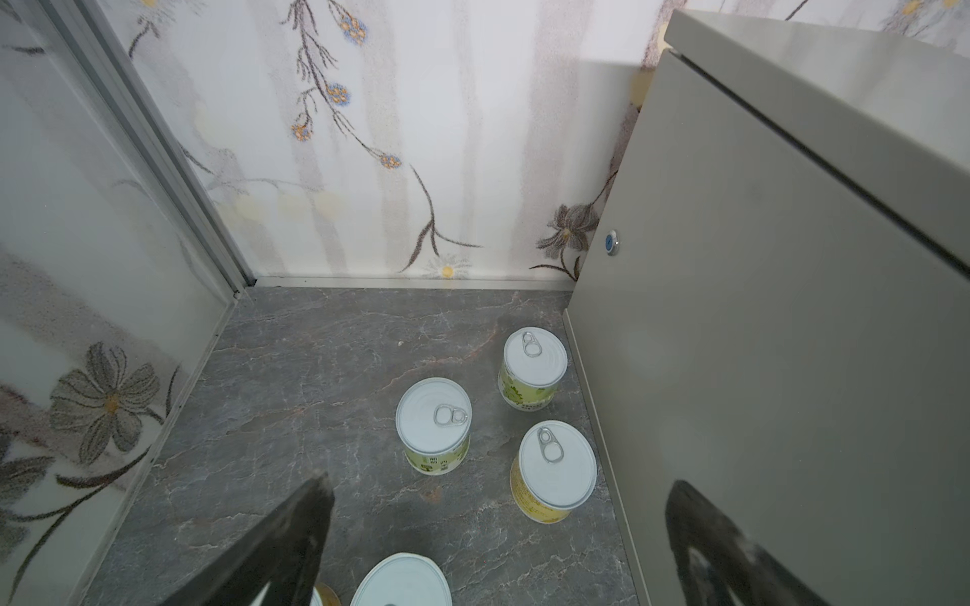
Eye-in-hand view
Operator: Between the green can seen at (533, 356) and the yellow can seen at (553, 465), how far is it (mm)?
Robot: approx 113 mm
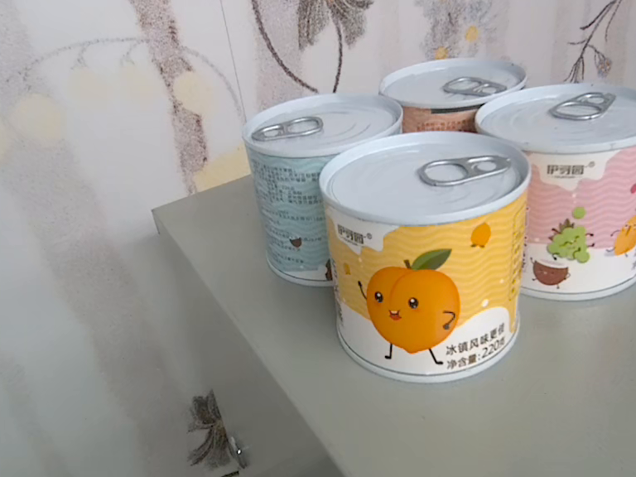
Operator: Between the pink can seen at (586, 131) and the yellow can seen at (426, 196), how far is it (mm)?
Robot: approx 77 mm
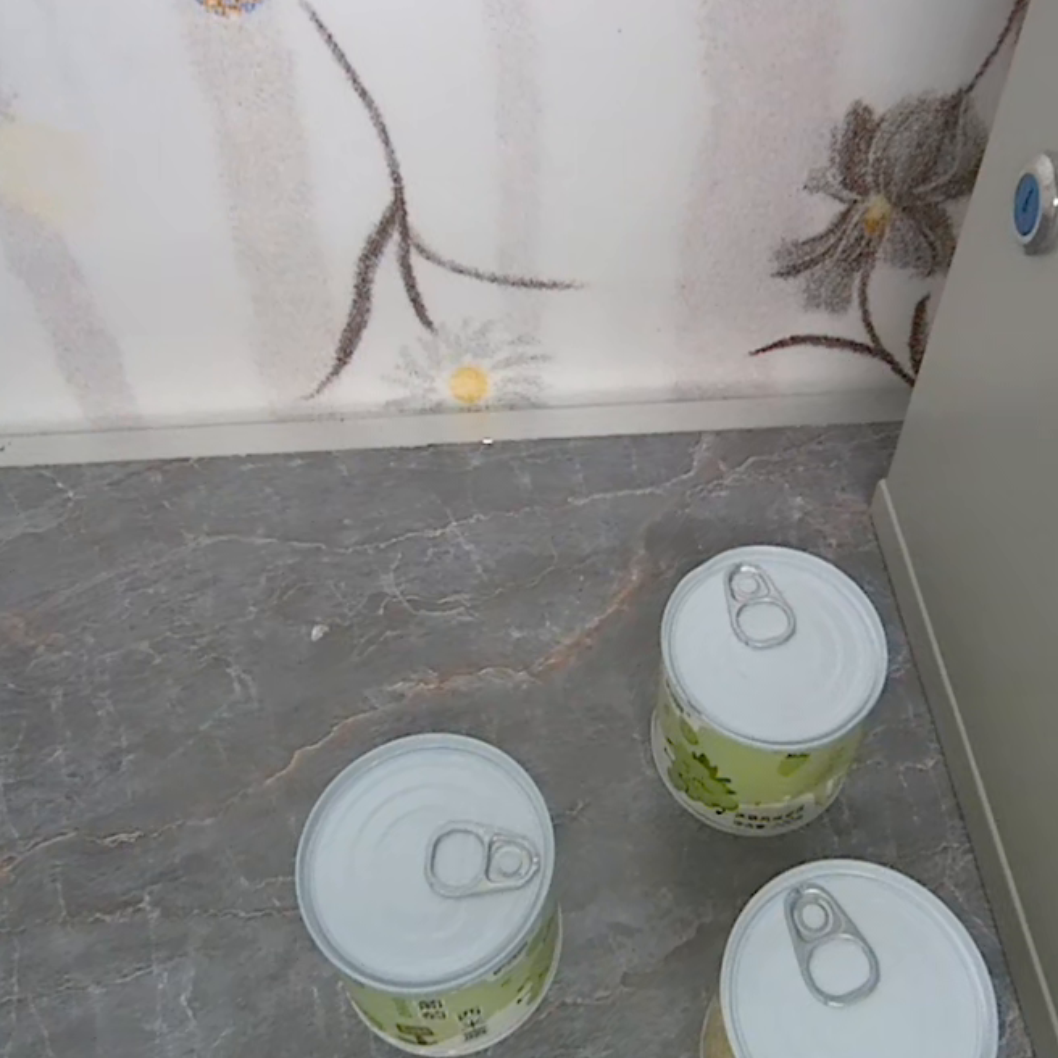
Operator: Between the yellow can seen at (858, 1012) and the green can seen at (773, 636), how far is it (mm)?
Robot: approx 117 mm
